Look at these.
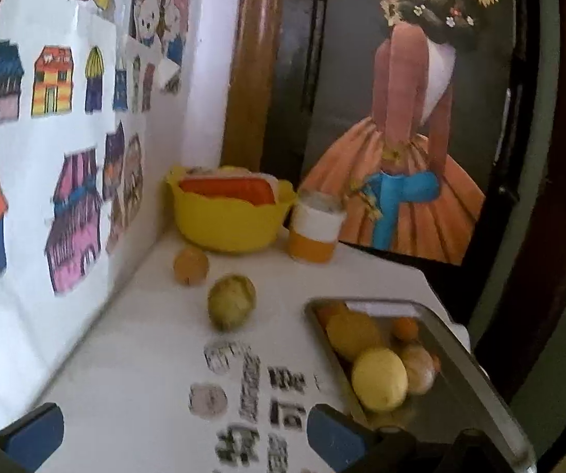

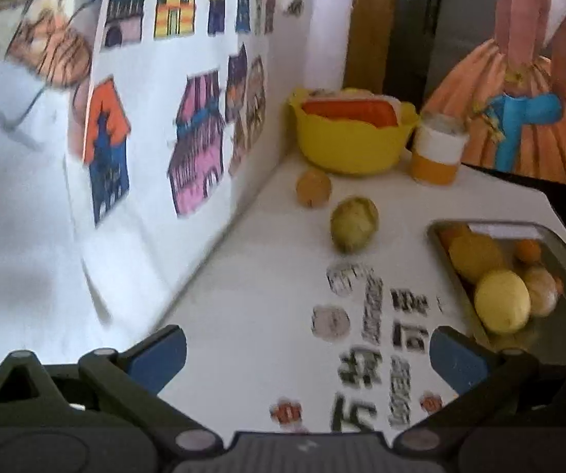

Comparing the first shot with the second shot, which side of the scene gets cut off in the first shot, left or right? Left
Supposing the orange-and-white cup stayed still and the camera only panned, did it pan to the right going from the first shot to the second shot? No
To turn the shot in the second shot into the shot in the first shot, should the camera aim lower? No
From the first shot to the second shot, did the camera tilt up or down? Down
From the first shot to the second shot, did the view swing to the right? No
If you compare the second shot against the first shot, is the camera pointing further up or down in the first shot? Up
